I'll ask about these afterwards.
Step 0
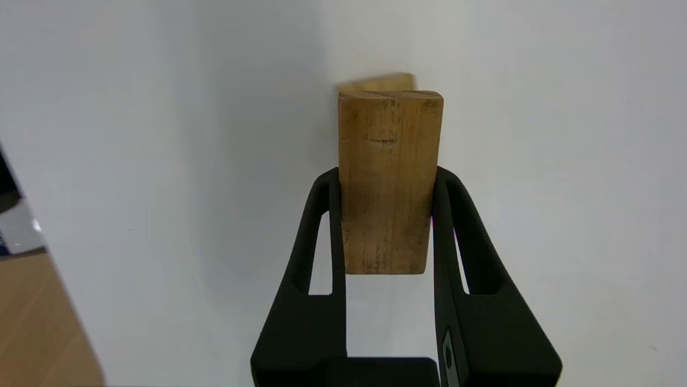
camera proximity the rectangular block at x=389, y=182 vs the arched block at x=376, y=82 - The rectangular block
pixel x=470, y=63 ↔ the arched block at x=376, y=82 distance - 5.2 cm
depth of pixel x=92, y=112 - 19.2 cm
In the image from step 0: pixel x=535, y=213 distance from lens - 22.5 cm
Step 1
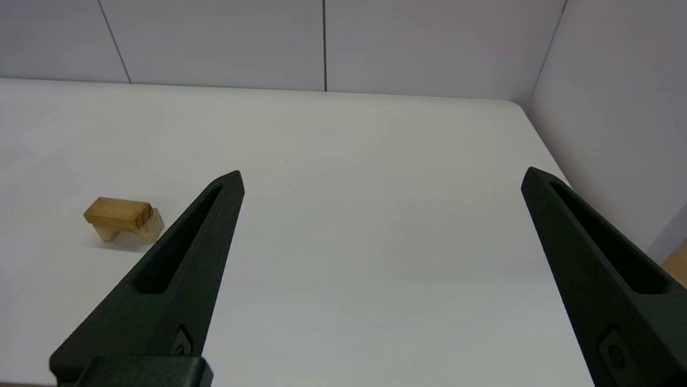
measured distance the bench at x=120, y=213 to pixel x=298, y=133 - 29.0 cm
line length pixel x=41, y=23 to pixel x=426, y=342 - 82.8 cm
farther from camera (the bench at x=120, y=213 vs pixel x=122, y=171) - Pixel x=122, y=171
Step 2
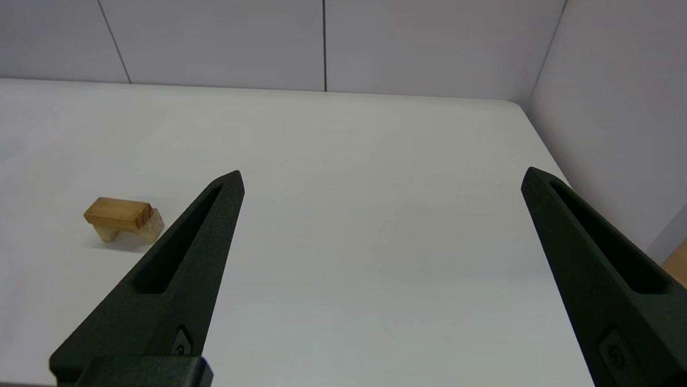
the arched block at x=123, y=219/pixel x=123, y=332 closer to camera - Pixel x=123, y=332
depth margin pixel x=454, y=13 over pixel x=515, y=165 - 8.2 cm
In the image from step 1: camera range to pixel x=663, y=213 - 36.7 cm
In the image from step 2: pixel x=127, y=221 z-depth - 36.7 cm
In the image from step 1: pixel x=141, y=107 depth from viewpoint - 65.2 cm
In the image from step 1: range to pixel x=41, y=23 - 65.8 cm
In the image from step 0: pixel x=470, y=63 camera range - 19.7 cm
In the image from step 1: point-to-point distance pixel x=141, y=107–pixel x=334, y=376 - 59.0 cm
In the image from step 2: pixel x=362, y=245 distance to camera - 39.7 cm
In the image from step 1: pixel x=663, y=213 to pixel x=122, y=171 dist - 65.2 cm
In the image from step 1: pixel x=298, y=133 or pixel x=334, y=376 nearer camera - Pixel x=334, y=376
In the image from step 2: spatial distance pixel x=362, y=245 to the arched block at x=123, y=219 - 24.6 cm
